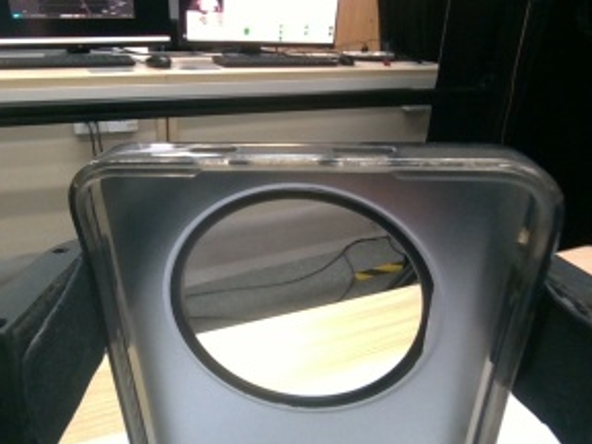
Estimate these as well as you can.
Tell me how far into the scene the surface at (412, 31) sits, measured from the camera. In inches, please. 80.6 inches.
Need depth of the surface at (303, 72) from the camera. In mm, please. 1500 millimetres.
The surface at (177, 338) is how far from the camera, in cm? 7.9 centimetres.
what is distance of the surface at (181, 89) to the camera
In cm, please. 118.2 centimetres.
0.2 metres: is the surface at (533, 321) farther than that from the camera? Nope.
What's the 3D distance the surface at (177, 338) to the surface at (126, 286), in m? 0.014 metres.
